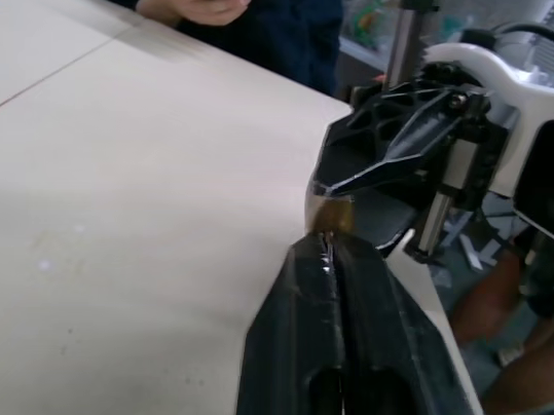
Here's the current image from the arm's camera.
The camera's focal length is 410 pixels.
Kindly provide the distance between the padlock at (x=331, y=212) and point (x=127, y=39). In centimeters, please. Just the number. 53.5
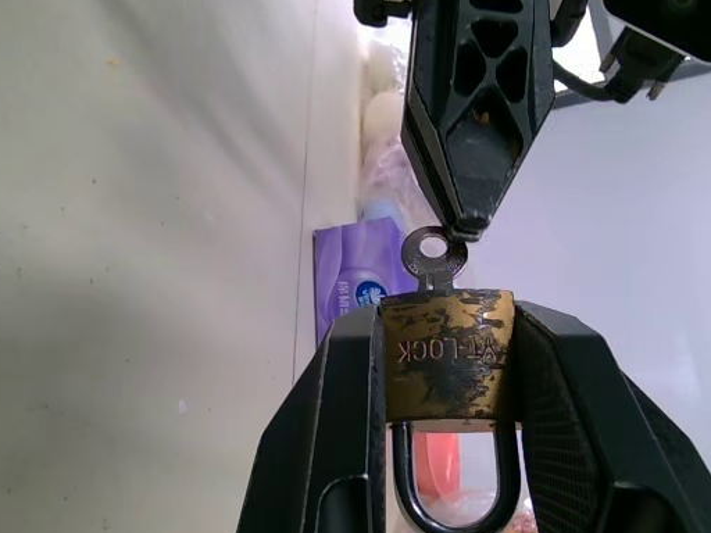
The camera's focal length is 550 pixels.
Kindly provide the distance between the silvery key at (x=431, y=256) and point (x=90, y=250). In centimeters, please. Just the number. 11.3
